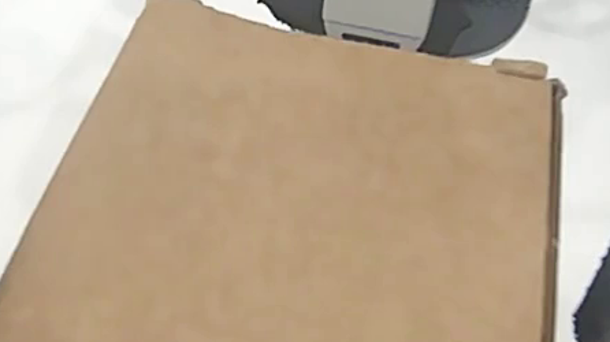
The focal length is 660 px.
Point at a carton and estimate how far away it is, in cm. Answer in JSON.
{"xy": [293, 246], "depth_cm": 9.8}
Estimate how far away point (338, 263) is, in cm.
9.7
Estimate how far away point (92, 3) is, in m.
0.249
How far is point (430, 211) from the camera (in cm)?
10.4
